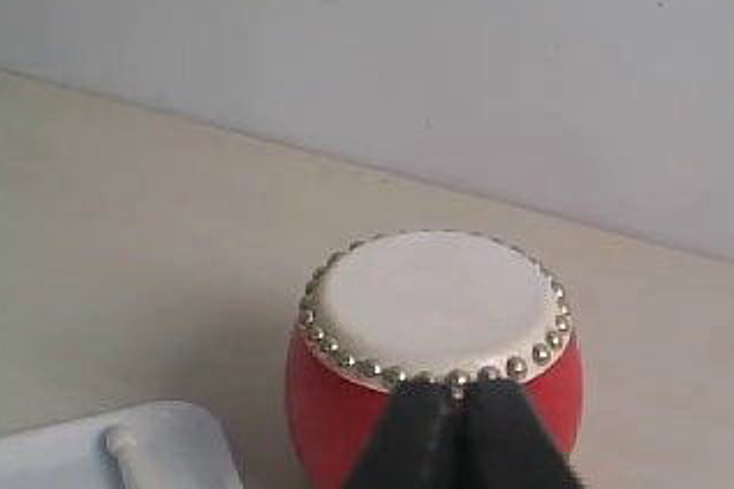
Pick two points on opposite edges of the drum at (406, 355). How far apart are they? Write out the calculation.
Physical size ≈ 13.0 cm
Endpoints: (285, 378), (569, 325)
Apparent size = √((569 − 285)² + (378 − 325)²) = 289 px
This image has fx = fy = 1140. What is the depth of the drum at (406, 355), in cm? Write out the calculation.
Depth = focal length × physical size / apparent size = 1140 × 13.0 / 289 = 51.3 cm
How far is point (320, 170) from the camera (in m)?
0.820
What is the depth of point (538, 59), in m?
0.750
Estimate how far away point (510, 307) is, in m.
0.513
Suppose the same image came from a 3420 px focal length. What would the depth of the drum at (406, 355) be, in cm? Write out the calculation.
Depth = focal length × physical size / apparent size = 3420 × 13.0 / 289 = 153.8 cm
